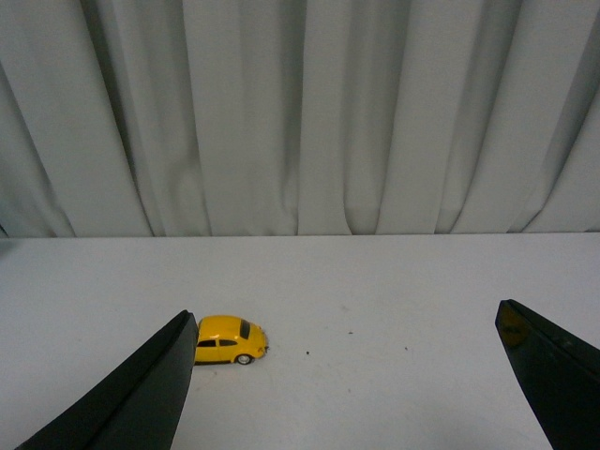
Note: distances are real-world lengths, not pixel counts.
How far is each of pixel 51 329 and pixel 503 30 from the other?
0.64m

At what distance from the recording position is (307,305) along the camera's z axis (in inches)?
18.97

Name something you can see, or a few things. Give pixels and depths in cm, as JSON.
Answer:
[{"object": "beetle toy", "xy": [230, 340], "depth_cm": 35.9}]

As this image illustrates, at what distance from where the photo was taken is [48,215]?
546 millimetres

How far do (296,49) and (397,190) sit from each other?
0.741 feet

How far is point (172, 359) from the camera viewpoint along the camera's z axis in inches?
3.45

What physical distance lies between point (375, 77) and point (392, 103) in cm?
4.1

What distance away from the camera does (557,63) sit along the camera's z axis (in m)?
0.41

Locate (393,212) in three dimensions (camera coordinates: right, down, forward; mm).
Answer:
(135, -25, 542)

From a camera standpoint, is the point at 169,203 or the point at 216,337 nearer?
the point at 216,337

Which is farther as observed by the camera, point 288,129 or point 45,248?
point 45,248

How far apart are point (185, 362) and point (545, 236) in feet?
2.20

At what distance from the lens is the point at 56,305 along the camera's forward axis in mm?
489

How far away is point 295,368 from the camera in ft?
1.28

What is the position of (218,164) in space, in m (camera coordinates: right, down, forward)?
(-0.106, -0.085, 0.485)

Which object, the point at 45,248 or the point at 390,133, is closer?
the point at 390,133

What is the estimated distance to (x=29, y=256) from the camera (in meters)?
0.59

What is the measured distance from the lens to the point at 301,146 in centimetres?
47.1
